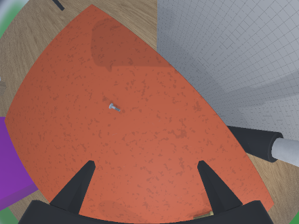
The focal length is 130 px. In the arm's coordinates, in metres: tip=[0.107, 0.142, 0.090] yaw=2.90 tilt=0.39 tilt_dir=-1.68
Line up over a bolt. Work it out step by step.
Bolt: pixel (113, 107)
Where the gripper would land: (150, 138)
Offset right in the picture ~ -0.076 m
Offset up in the picture ~ 0.067 m
Picture right, in the arm's axes = (cos(yaw), sin(yaw)) = (cos(2.90), sin(2.90)) = (-0.971, 0.239)
Picture up, in the arm's axes = (-sin(yaw), cos(yaw)) = (-0.239, -0.971)
Move = offset right * picture right + offset up * picture up = -0.076 * (-0.971, 0.239) + 0.067 * (-0.239, -0.971) = (0.058, -0.083) m
Goal = tip + move = (0.107, 0.142) + (0.058, -0.083) = (0.165, 0.059) m
Length of the move = sqrt(0.058**2 + (-0.083)**2) = 0.101 m
Already lined up (within 0.02 m)? 0.101 >= 0.02, so no
